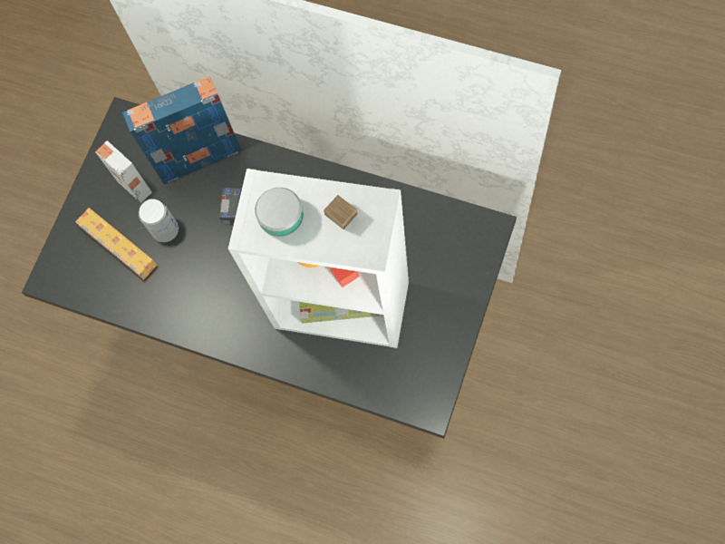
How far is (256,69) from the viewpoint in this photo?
2.47m

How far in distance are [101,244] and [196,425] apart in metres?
0.99

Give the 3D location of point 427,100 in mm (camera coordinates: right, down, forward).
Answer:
(149, -396, 2308)

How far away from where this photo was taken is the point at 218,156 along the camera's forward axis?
2442 millimetres

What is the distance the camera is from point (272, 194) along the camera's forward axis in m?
1.80

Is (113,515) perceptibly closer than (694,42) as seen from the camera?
Yes

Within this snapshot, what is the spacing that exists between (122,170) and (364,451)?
4.268ft

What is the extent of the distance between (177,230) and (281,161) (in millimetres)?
304

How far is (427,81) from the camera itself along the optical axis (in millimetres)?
2224

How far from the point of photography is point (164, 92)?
2805 millimetres

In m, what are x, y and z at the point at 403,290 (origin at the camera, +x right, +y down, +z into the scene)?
(0.092, 0.041, 2.227)

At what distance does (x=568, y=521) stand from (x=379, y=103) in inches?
56.91

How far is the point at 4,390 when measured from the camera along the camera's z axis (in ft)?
10.83

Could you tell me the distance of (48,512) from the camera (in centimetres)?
316.0

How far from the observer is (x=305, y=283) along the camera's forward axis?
6.731 feet

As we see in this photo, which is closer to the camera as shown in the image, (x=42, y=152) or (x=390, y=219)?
(x=390, y=219)

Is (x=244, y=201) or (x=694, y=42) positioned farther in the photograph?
(x=694, y=42)
